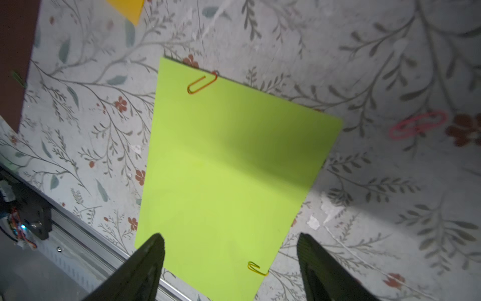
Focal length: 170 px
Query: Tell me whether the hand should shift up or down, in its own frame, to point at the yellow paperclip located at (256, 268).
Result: down
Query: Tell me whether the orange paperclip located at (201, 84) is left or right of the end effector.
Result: left
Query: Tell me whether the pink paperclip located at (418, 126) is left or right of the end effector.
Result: right
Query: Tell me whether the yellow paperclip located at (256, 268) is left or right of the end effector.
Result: right
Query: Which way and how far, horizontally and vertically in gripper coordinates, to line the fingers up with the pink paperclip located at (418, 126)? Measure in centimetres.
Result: 11.0 to the right; 5.4 up
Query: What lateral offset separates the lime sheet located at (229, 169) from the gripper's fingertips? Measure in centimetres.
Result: 0.5 to the left
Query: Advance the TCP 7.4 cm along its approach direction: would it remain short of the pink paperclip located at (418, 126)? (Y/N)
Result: N
